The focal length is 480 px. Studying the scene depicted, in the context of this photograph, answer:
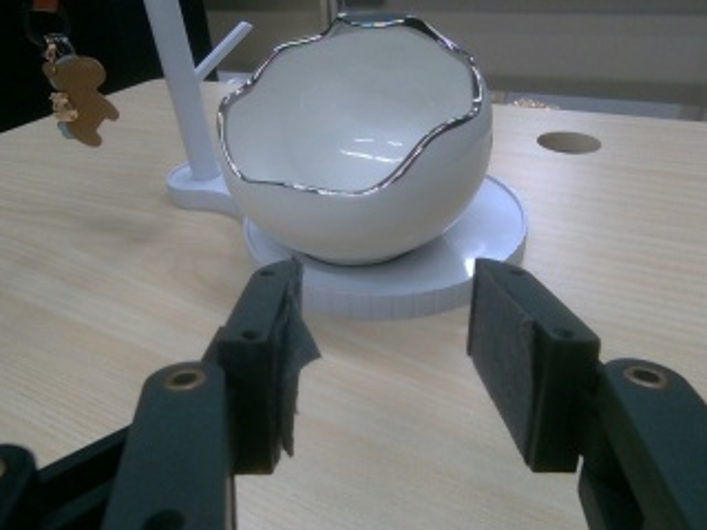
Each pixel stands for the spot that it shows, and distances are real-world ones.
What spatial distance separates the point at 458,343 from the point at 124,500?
18.4cm

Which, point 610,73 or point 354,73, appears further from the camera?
point 610,73

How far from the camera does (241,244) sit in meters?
0.296

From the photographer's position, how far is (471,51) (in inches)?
59.55

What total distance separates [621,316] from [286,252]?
168mm

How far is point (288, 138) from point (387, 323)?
122 millimetres

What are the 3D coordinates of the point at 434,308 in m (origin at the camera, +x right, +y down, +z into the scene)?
(0.038, 0.021, 0.232)

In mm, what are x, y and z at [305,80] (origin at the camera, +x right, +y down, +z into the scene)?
(-27, -103, 267)

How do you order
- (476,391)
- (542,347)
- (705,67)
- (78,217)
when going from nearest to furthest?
(542,347)
(476,391)
(78,217)
(705,67)

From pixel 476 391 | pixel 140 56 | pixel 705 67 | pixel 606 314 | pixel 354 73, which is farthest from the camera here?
pixel 705 67

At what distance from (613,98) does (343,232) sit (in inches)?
61.70

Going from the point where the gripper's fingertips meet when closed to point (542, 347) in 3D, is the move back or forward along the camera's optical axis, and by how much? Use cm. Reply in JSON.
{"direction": "back", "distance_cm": 4.0}

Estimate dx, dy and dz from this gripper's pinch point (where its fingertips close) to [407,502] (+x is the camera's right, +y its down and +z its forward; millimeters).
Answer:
(11, 72, 46)

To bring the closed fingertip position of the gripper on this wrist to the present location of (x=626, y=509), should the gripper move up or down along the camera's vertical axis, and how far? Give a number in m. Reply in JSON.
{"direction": "down", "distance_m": 0.026}

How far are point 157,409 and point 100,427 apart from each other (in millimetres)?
156

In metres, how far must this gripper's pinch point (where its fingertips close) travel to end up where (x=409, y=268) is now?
0.132

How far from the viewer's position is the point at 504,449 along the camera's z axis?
17.3 cm

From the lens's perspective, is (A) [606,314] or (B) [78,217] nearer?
(A) [606,314]

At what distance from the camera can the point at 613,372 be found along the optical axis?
6.7cm

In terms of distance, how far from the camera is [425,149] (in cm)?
18.6

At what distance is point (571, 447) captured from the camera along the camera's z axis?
0.245ft

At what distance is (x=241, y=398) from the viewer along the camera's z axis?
0.074 metres

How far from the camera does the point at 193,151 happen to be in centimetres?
33.1

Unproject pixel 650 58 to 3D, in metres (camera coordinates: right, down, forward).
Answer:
(0.847, -0.590, 1.377)

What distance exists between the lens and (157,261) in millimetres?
284

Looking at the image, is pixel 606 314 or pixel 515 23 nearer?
pixel 606 314
